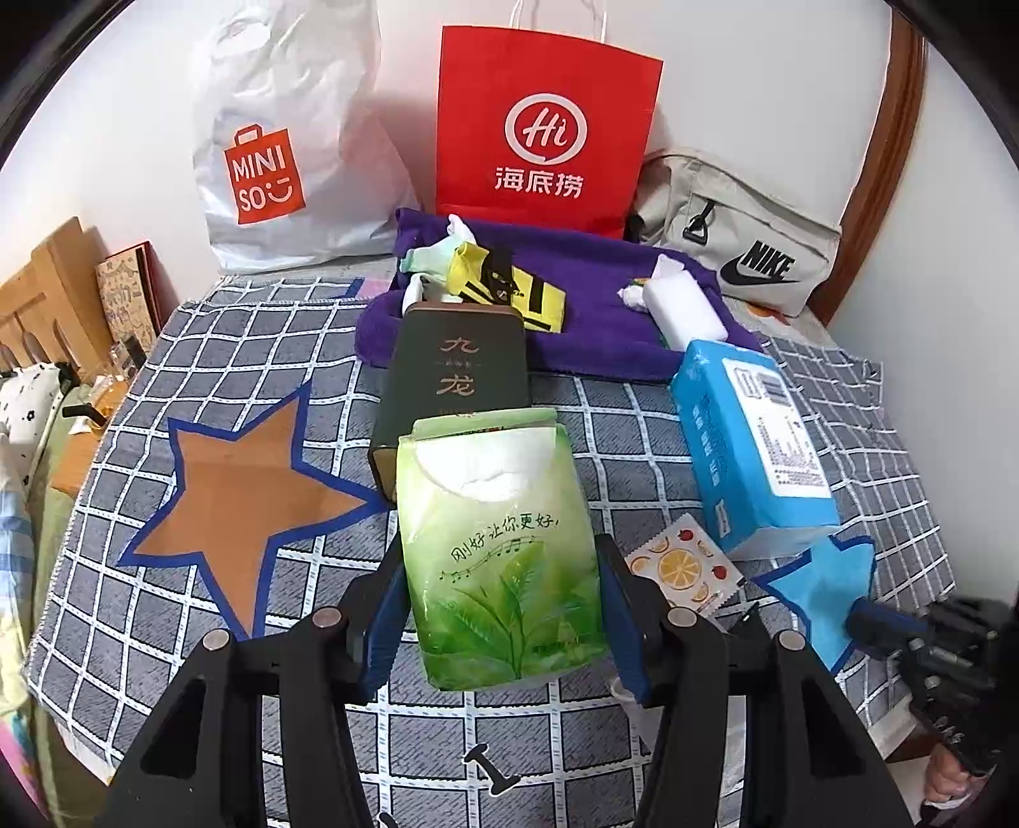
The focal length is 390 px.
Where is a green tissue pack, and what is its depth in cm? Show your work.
Pixel: (500, 564)
Edge pixels: (405, 561), (591, 531)
Size in the image = √((591 - 405)² + (561 - 531)²) = 188 px
Actual size ≈ 5.3 cm
Distance from the camera = focal length × actual size / size in the image = 390 × 5.3 / 188 = 11.0 cm
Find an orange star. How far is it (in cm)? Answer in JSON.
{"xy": [246, 495], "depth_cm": 20.8}
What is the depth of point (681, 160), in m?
0.343
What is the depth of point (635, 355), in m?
0.282
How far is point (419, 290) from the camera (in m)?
0.289
